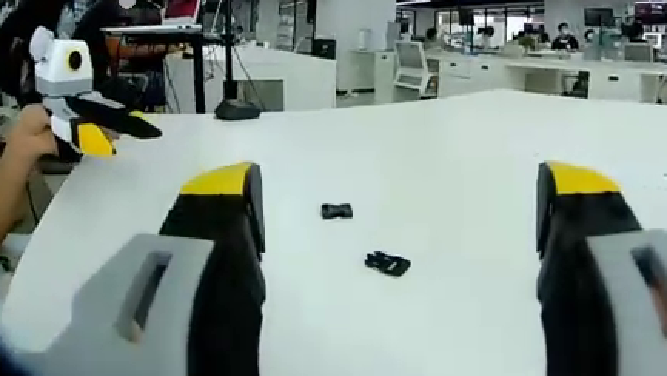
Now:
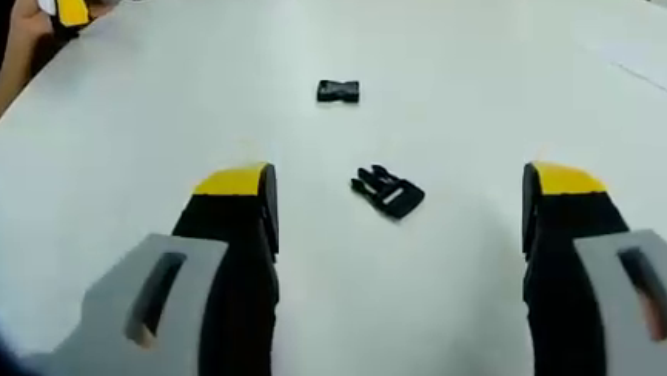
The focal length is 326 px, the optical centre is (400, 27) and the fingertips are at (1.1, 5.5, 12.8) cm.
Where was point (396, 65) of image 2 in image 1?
[374, 187]
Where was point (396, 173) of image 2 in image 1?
[390, 254]
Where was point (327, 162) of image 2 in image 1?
[337, 255]
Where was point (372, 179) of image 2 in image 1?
[376, 259]
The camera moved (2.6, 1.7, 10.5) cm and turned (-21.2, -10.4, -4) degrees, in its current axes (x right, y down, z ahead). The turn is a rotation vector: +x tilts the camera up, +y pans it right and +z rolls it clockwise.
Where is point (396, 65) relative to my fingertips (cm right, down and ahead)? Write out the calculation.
Match in image 1: (374, 187)
Lens distortion: too large to triangulate
Depth ≈ 26.4 cm
Right of the camera = (x − centre x) × depth ÷ focal length = (396 − 400) × 26.4 ÷ 326 = -0.3 cm
Down from the camera = (y − centre y) × depth ÷ focal length = (65 − 27) × 26.4 ÷ 326 = 3.1 cm
From the fingertips = (right, down, depth) − fingertips = (-0.3, 3.1, 26.4) − (1.1, 5.5, 12.8) = (-1.4, -2.4, 13.6) cm
Between the fingers? no
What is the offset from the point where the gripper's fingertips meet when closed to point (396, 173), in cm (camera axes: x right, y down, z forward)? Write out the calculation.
Match in image 1: (390, 254)
Lens distortion: too large to triangulate
Depth ≈ 14.9 cm
Right of the camera ≈ -0.2 cm
Down from the camera ≈ 7.2 cm
From the fingertips = (right, down, depth) − fingertips = (-0.2, 7.2, 14.9) − (1.1, 5.5, 12.8) = (-1.3, 1.7, 2.1) cm
Between the fingers? no
